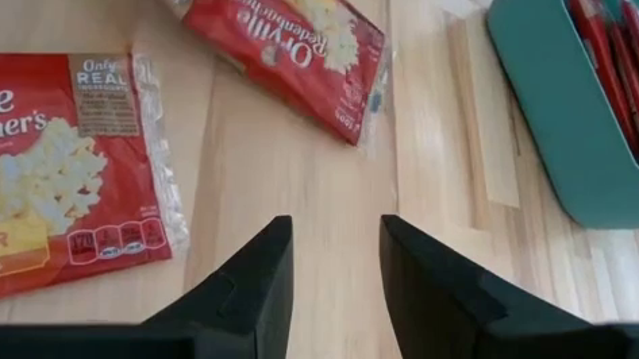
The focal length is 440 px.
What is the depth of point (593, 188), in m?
0.359
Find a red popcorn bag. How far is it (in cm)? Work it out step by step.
Position in the image: (22, 180)
Edge pixels: (29, 54), (29, 289)
Size in the image = 289 - 54 = 235 px
Real size ≈ 10.2 cm
Distance = focal length · real size / size in the image = 440 · 10.2 / 235 = 19.1 cm
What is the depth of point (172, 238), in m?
0.214
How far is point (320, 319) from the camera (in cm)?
24.2
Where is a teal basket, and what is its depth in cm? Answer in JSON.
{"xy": [614, 196], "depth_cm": 34.8}
